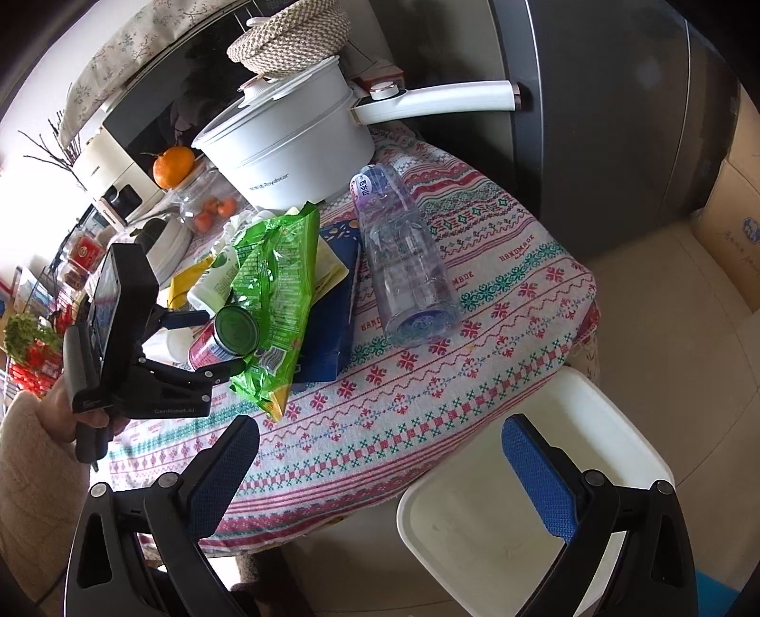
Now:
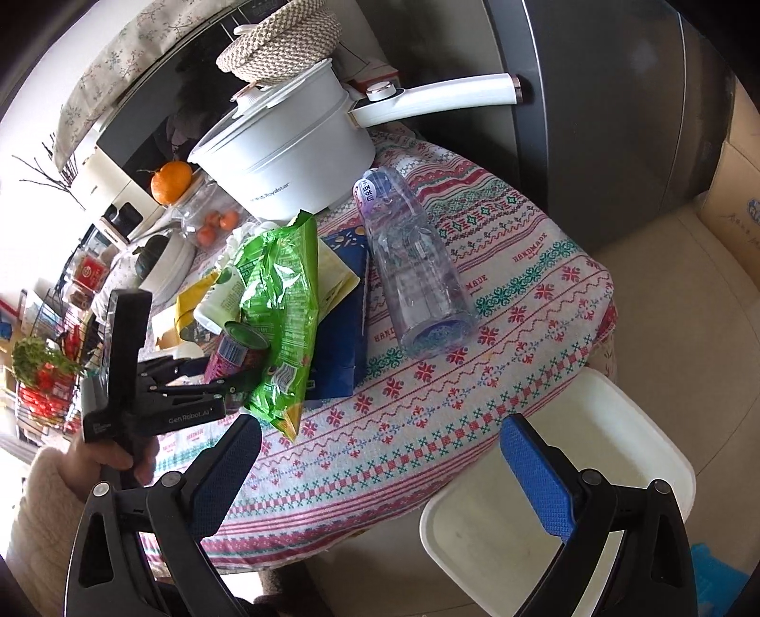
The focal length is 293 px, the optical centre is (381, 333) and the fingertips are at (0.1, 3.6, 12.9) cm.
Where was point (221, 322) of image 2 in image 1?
[213, 306]
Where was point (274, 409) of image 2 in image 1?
[260, 391]
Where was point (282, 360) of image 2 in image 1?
[270, 344]
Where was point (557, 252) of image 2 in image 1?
[543, 253]
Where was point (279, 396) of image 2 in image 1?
[266, 378]
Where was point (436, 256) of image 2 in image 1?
[425, 252]
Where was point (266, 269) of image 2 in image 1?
[263, 256]
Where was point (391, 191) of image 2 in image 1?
[387, 188]
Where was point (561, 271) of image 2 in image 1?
[545, 271]
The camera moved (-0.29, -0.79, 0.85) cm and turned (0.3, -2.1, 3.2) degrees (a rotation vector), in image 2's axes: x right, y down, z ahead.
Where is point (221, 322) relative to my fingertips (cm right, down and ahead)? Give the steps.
In image 1: (213, 306)
Lens distortion: too large to triangulate
Depth ≈ 29.2 cm
Right of the camera ≈ -18.0 cm
Down from the camera ≈ -1.2 cm
From the fingertips = (right, down, depth) - fingertips = (-18.0, -1.2, 29.2) - (0.1, 3.6, 12.9) = (-18.1, -4.8, 16.3) cm
Between the fingers? no
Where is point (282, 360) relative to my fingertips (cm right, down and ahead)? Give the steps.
In image 1: (270, 344)
Lens distortion: small
Corrected for the turn = (270, 344) rotated by (-0.3, 2.1, -3.2) degrees = (283, 351)
Shift in y = 351 - 360 = -9 px, too small to triangulate
Depth ≈ 23.4 cm
Right of the camera ≈ -8.3 cm
Down from the camera ≈ 2.3 cm
From the fingertips = (right, down, depth) - fingertips = (-8.3, 2.3, 23.4) - (0.1, 3.6, 12.9) = (-8.4, -1.3, 10.5) cm
Between the fingers? no
